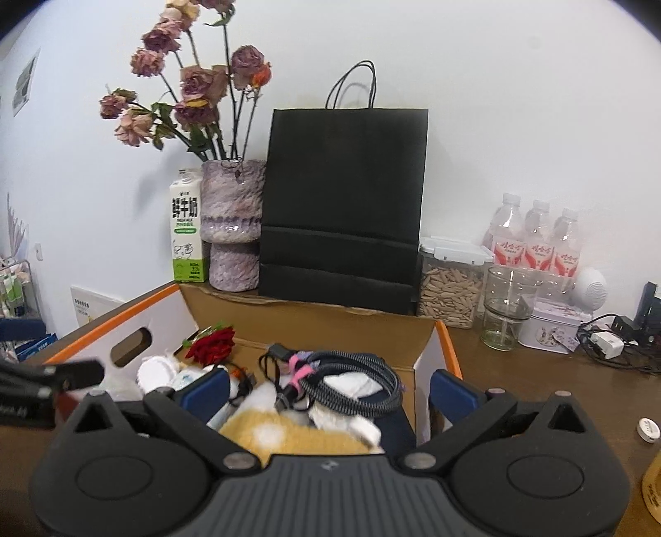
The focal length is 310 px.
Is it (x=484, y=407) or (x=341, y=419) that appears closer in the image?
(x=484, y=407)

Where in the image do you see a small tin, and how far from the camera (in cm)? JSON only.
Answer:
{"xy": [554, 326], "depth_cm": 38.9}

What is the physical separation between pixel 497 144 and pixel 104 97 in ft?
2.474

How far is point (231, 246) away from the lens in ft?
1.725

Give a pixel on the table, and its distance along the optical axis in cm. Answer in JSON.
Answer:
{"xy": [537, 384], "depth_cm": 32.0}

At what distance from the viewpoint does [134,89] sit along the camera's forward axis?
576 millimetres

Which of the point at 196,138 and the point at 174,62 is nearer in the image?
the point at 196,138

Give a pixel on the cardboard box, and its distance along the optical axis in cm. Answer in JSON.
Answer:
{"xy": [448, 347], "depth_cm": 26.1}

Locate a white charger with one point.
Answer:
(605, 345)

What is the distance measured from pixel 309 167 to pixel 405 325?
0.285 m

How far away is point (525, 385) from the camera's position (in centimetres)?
32.0

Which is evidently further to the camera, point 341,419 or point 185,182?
point 185,182

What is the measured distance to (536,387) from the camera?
0.316 meters

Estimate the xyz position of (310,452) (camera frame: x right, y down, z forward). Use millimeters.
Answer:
(-12, 88, 160)

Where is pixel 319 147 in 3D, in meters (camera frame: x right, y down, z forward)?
(-0.019, -0.232, 0.431)

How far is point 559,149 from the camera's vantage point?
400 mm

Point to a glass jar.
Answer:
[506, 308]

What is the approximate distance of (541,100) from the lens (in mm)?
377

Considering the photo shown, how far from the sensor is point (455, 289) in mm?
445

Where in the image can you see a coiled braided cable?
[355,374]

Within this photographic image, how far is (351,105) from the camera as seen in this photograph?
1.601 ft

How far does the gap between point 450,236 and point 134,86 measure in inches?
35.97

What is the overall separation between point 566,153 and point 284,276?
0.576 meters
